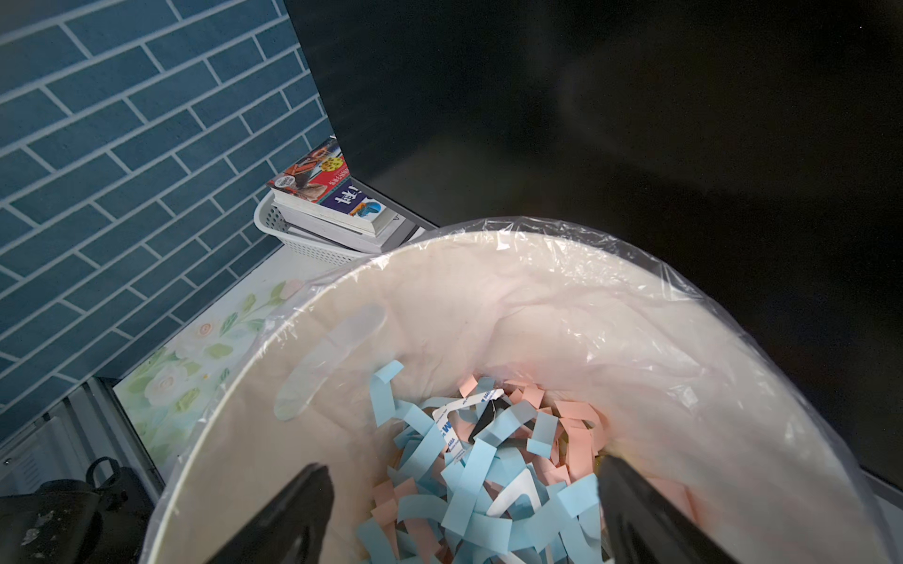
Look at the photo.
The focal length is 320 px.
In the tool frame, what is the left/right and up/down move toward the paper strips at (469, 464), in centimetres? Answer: 1.2 cm to the right, 16.6 cm down
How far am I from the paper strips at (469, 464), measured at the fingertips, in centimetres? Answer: 20.8 cm
